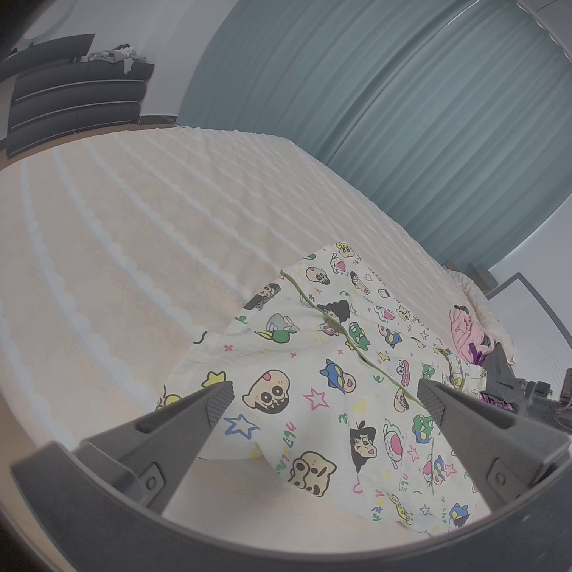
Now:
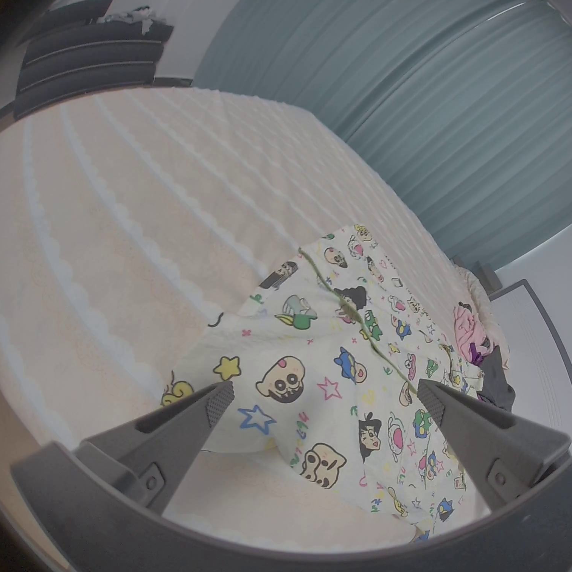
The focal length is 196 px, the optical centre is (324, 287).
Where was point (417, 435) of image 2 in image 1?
[418, 441]
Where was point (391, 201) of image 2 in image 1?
[375, 215]
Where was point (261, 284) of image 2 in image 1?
[245, 306]
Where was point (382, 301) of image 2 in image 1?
[369, 312]
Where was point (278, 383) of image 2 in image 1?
[264, 395]
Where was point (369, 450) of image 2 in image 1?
[364, 458]
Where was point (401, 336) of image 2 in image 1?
[392, 345]
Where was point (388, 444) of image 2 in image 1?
[386, 451]
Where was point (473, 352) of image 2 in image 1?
[473, 352]
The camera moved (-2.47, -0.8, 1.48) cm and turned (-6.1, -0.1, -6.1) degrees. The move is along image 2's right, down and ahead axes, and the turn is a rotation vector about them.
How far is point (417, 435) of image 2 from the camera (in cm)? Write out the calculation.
Same point in image 1: (418, 441)
Lens distortion: too large to triangulate
Estimated depth ≈ 23.6 cm
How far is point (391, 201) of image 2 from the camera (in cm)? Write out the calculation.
Same point in image 1: (375, 215)
Lens distortion: too large to triangulate
Estimated depth ≈ 87.0 cm
